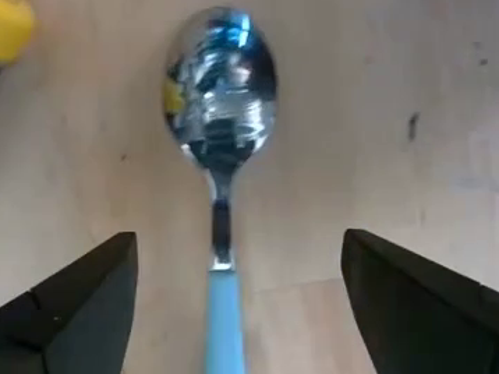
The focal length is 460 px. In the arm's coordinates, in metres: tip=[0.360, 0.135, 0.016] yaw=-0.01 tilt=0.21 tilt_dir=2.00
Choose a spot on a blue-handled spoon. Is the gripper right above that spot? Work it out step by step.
Blue-handled spoon: at (222, 140)
Spot straight below the gripper: (249, 228)
Gap right in the image ≈ -0.006 m
Gap up in the image ≈ 0.027 m
Image right, in the arm's axes = (cos(yaw), sin(yaw)) = (cos(-0.01), sin(-0.01)) = (1.000, -0.010)
Image up, in the arm's axes = (-sin(yaw), cos(yaw)) = (0.010, 1.000)
Move = gap right × image right + gap up × image up = -0.006 × (1.000, -0.010) + 0.027 × (0.010, 1.000) = (-0.006, 0.027) m
New position = tip + move = (0.360, 0.135) + (-0.006, 0.027) = (0.354, 0.162) m
Length of the move = √((-0.006)² + 0.027²) = 0.028 m
Lined up (within 0.02 m)? 0.028 ≥ 0.02, so no
